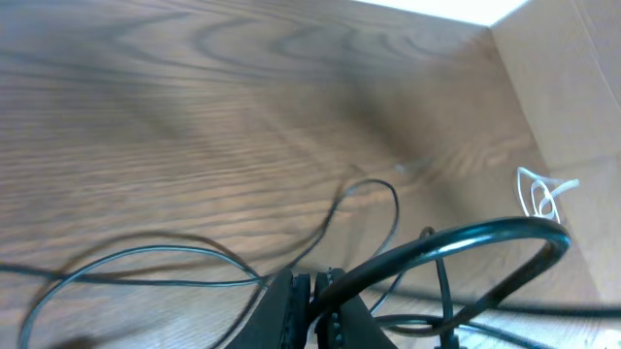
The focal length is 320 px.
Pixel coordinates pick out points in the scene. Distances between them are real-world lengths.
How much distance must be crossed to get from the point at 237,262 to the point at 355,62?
14.09 inches

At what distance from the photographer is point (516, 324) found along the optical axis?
0.52m

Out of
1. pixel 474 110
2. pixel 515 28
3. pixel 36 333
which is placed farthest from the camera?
pixel 515 28

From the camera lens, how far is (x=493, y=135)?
0.69 meters

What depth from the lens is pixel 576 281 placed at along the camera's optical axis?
71.2 cm

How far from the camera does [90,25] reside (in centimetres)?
30.7

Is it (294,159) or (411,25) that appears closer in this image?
(294,159)

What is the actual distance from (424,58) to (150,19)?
48.8 centimetres

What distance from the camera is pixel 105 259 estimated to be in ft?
0.86

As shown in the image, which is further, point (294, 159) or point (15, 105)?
point (294, 159)

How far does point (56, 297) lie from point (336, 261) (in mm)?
269

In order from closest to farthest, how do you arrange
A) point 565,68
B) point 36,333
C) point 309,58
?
point 36,333, point 309,58, point 565,68

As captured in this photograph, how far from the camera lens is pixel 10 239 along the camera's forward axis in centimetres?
23.6

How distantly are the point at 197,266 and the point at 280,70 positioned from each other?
26.5 centimetres

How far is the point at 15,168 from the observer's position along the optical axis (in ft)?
0.82

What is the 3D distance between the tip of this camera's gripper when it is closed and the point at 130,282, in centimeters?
24.1

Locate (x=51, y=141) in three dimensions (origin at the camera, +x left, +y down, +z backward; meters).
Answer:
(0.223, -0.029, -0.266)

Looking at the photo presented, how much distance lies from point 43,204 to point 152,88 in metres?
0.14

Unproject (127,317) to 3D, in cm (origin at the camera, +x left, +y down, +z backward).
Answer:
(15.5, 12.0, -26.1)

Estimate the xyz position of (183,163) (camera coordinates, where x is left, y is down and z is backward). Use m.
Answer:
(0.131, -0.012, -0.320)

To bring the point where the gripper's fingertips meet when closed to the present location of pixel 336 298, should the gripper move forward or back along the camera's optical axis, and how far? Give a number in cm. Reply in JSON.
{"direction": "back", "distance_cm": 2.1}

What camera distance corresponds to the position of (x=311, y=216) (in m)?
0.38

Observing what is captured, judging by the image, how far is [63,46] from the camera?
0.29 m

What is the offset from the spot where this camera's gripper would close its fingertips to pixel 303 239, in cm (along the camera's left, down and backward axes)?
(1.0, 4.2, -27.4)

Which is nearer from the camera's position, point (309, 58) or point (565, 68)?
point (309, 58)

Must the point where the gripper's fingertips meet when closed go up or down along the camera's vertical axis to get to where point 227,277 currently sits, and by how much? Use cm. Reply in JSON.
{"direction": "down", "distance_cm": 6.9}

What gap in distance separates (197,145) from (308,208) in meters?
0.15
